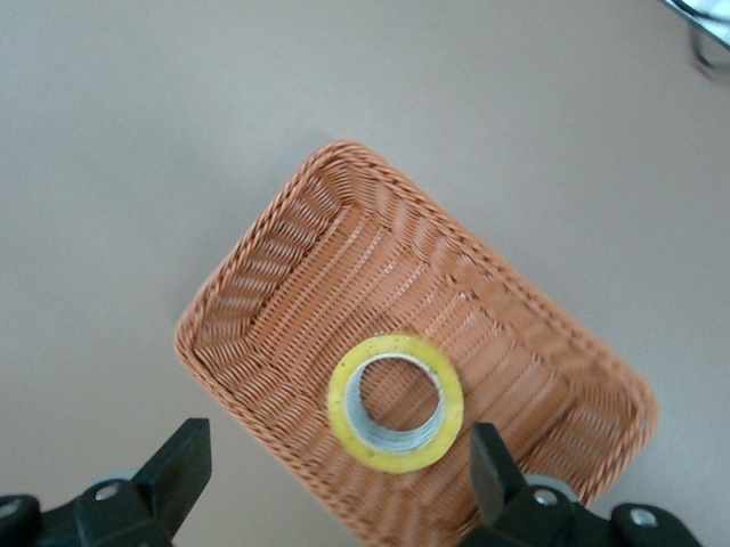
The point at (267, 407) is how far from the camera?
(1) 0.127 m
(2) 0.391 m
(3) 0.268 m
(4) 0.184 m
2
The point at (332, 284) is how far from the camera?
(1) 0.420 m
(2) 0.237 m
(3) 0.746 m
1
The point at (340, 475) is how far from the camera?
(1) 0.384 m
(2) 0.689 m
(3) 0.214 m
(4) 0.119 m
1
